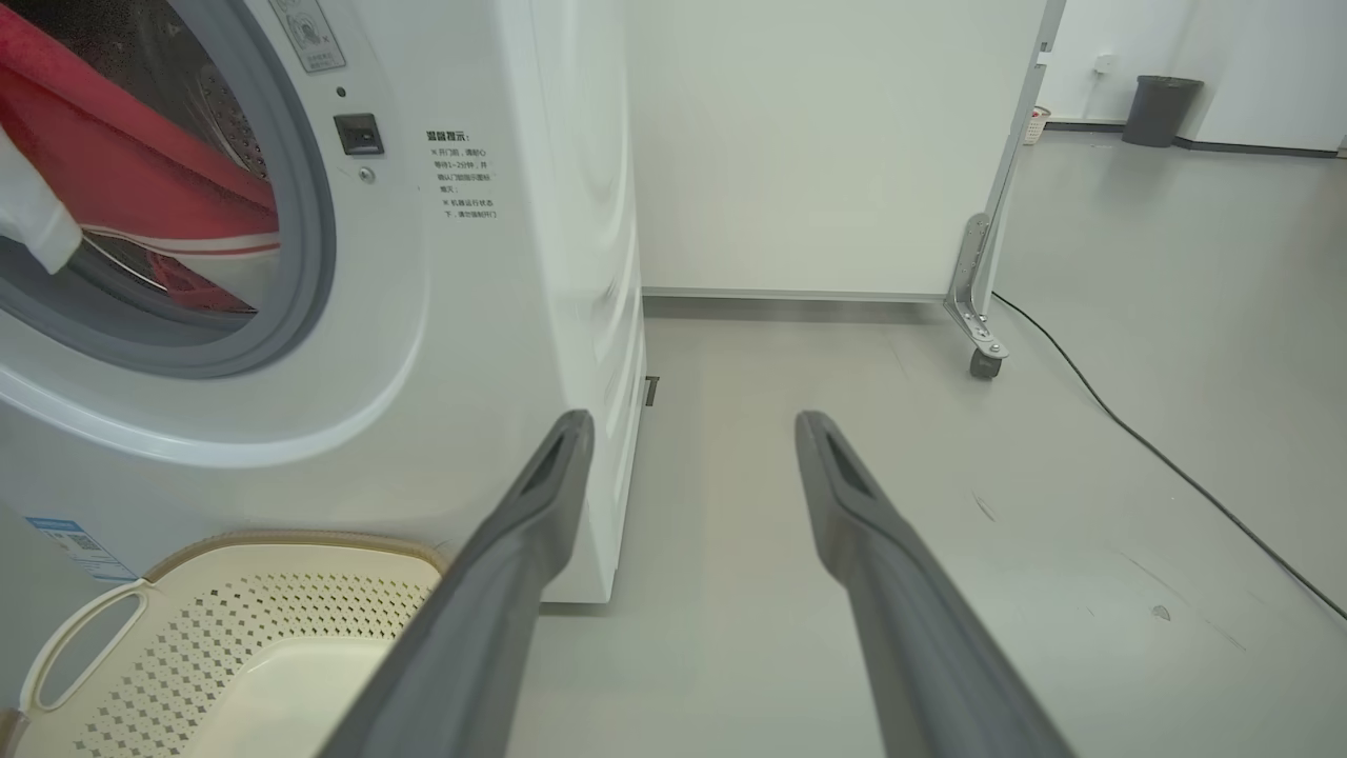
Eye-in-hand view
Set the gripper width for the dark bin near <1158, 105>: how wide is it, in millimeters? 219mm
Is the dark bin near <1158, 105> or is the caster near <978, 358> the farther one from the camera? the dark bin
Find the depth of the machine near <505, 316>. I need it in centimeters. 31.7cm
